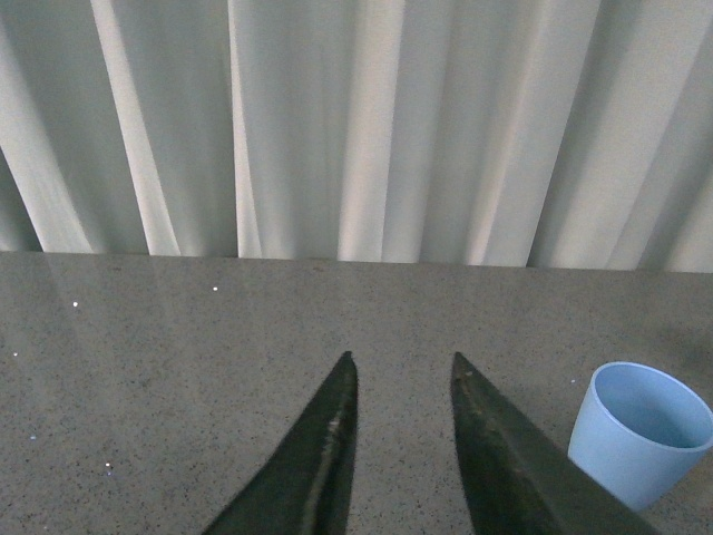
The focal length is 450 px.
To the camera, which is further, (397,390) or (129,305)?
(129,305)

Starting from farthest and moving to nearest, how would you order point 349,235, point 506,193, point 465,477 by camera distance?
point 349,235, point 506,193, point 465,477

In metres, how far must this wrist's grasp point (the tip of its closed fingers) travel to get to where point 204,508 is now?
0.311

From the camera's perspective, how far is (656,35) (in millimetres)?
485

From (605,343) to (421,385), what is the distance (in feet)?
0.785

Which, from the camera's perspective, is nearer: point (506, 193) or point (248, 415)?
point (248, 415)

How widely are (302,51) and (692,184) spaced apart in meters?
0.546

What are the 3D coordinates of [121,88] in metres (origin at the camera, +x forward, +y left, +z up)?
(0.512, 0.272, 0.215)

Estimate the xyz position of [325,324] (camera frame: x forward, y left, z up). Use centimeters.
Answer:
(53.5, 3.6, -6.1)

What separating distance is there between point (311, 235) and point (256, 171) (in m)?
0.136

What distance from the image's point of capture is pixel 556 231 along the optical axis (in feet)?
2.123

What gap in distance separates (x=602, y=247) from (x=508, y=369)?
28.8 centimetres

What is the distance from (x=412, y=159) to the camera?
0.573m

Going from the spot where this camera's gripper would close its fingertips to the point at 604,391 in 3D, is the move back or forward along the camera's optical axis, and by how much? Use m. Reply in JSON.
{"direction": "forward", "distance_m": 0.238}

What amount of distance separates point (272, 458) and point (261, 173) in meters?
0.542

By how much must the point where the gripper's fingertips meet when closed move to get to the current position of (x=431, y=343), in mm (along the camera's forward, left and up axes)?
(409, -78, -59)

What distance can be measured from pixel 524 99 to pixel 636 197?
223 mm

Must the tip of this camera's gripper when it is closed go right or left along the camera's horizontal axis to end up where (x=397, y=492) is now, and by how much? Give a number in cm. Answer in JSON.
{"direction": "right", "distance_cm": 2.4}

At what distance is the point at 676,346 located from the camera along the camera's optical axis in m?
0.523

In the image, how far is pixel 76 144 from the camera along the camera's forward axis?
1.915ft

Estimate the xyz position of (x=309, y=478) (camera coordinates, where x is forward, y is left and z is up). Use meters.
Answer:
(0.063, 0.007, -0.029)

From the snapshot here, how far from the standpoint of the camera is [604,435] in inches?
11.82

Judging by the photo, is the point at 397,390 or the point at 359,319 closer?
the point at 397,390

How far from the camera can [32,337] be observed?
0.498m

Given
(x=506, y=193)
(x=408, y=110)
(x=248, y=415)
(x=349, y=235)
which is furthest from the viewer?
(x=349, y=235)

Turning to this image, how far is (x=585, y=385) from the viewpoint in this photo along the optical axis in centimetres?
46.3

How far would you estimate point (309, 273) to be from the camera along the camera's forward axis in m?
0.634
